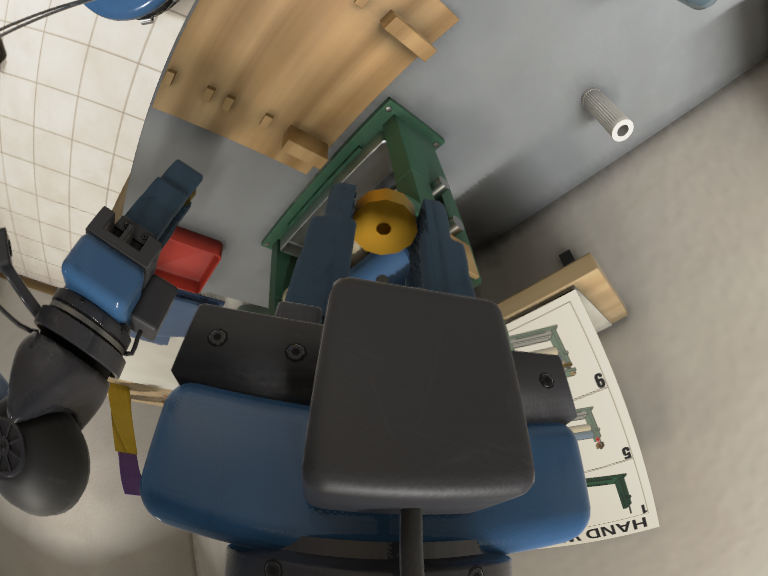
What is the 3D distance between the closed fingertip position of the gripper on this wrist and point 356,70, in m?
0.220

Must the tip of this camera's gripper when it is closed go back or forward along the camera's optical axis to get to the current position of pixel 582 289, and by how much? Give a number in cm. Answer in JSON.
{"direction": "forward", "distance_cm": 11.1}

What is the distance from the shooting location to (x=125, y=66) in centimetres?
74.6

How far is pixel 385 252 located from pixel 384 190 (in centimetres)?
2.9

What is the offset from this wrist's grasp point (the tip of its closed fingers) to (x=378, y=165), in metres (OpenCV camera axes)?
(-0.007, -0.111, 0.226)

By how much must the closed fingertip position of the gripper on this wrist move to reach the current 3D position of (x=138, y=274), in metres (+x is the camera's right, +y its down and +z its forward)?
(-0.139, 0.026, 0.001)

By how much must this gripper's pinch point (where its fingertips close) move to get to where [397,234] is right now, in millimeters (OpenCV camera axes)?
(6, 10, -6)

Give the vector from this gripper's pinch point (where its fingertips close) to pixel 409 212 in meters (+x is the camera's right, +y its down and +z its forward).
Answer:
(0.011, 0.001, -0.014)

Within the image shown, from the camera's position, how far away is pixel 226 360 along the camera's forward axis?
0.063 metres

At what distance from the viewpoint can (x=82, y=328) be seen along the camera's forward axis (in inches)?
5.19

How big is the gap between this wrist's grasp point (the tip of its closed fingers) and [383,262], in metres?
0.127

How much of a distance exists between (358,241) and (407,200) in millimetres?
29

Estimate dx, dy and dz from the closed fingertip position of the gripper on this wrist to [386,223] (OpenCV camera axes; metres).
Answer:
(0.001, 0.003, 0.001)

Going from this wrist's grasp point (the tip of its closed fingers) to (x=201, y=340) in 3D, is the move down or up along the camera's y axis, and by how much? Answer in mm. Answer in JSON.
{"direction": "down", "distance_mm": 45}

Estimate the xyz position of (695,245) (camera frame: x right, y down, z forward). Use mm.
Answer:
(406, -55, 304)

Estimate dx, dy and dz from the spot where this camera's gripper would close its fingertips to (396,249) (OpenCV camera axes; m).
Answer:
(0.006, 0.016, 0.000)

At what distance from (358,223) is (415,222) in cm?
2.5

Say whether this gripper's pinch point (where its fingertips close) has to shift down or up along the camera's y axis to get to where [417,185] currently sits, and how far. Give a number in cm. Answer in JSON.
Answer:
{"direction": "up", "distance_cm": 5.0}

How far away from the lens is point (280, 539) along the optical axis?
0.043 metres

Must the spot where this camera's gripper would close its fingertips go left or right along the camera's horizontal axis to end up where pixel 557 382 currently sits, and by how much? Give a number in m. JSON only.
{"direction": "right", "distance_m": 0.044}
